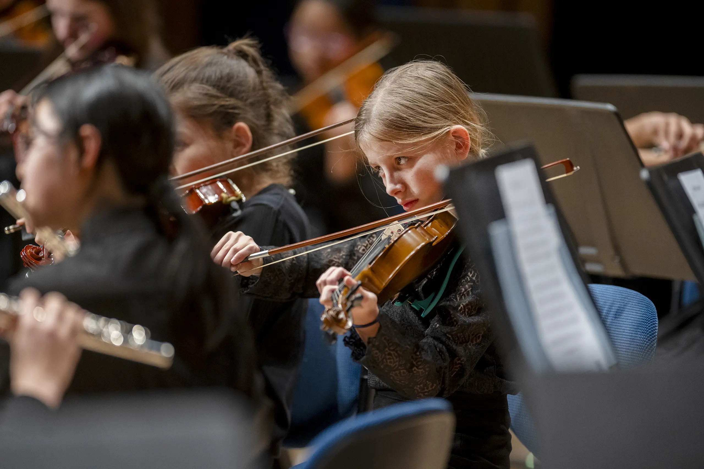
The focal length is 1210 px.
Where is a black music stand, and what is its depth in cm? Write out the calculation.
Pixel: (515, 281)
Opposite edges: (477, 161), (572, 370)
Span in pixels = √((572 - 477)² + (370 - 161)²) = 230 px
Physical span ≈ 28.2 cm
Depth = focal length · physical span / span in pixels = 1210 · 28.2 / 230 = 148.4 cm
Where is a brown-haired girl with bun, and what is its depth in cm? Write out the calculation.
Pixel: (269, 210)
Opposite edges: (212, 47), (274, 449)
Span in pixels = √((274 - 212)² + (449 - 47)²) = 407 px
Physical span ≈ 76.1 cm
Depth = focal length · physical span / span in pixels = 1210 · 76.1 / 407 = 226.2 cm
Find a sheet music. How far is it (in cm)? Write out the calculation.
Pixel: (547, 273)
Opposite edges: (509, 163), (581, 370)
Span in pixels = √((581 - 509)² + (370 - 163)²) = 219 px
Physical span ≈ 26.9 cm
Depth = focal length · physical span / span in pixels = 1210 · 26.9 / 219 = 148.6 cm
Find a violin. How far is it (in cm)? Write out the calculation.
Pixel: (392, 254)
Opposite edges: (322, 316), (569, 161)
Span in pixels = √((569 - 322)² + (316 - 161)²) = 292 px
Physical span ≈ 46.1 cm
Depth = focal length · physical span / span in pixels = 1210 · 46.1 / 292 = 191.0 cm
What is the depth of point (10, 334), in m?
1.476
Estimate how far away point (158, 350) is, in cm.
152.2
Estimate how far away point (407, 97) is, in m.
1.980
